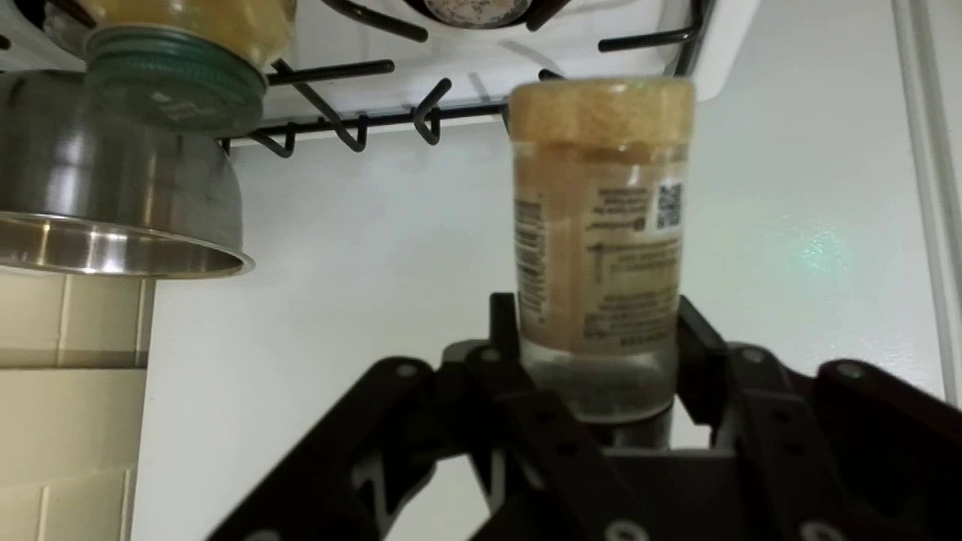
From the middle of the image, which direction, left or right, should a sideways sweep go so that it reaches the border having never met the green lid? Answer: Right
A bar sliding in from the right side of the image would reach which one last, the green lid or the tan-ended spice bottle at x=603, y=128? Answer: The green lid
